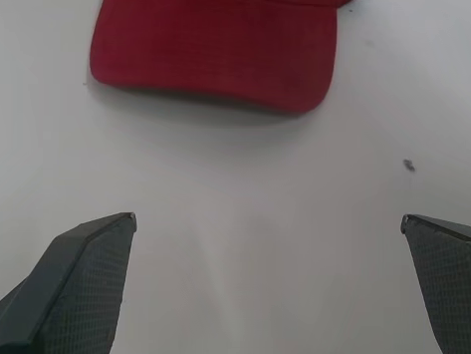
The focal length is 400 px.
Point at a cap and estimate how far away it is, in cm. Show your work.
Pixel: (230, 26)
Endpoints: (94, 34), (336, 34)
Apparent size = 336 - 94 = 242 px
Actual size ≈ 16.2 cm
Distance = focal length · actual size / apparent size = 400 · 16.2 / 242 = 26.8 cm
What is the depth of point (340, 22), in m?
0.301
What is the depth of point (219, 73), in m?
0.223
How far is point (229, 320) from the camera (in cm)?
15.9
